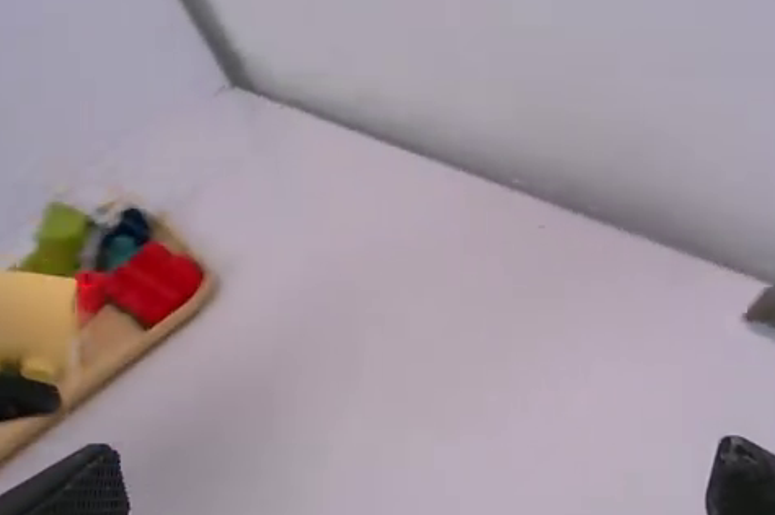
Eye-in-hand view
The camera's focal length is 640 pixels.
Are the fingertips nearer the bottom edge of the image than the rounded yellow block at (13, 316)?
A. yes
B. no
A
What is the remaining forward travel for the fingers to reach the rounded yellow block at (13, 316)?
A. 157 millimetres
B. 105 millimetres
B
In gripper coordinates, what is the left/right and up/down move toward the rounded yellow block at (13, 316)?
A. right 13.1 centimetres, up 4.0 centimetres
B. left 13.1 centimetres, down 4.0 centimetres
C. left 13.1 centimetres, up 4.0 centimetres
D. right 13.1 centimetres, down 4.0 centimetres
B
